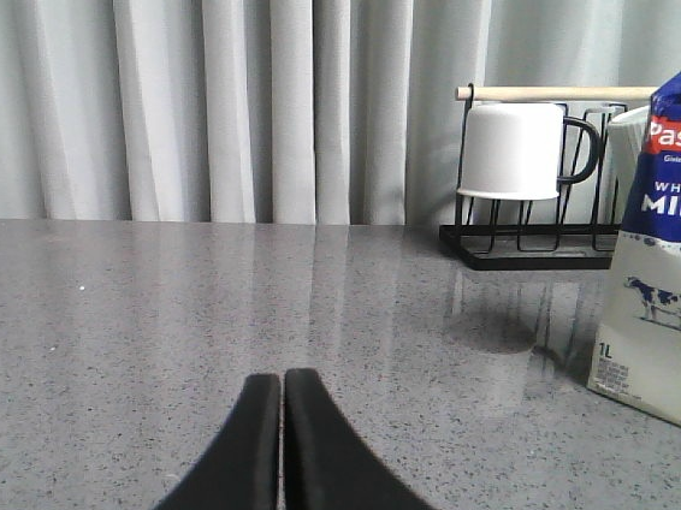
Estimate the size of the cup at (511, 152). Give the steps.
Physical size ≈ 12.6 cm
Edges: (463, 152), (598, 152)
Size in the image = 598 − 463 = 135 px
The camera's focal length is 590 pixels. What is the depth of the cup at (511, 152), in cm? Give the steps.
Depth = focal length × physical size ÷ size in the image = 590 × 12.6 ÷ 135 = 55.1 cm
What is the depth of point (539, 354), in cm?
42.6
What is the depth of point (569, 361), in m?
0.416
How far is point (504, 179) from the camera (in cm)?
56.4
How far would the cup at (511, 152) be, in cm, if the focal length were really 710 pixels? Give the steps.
Depth = focal length × physical size ÷ size in the image = 710 × 12.6 ÷ 135 = 66.3 cm
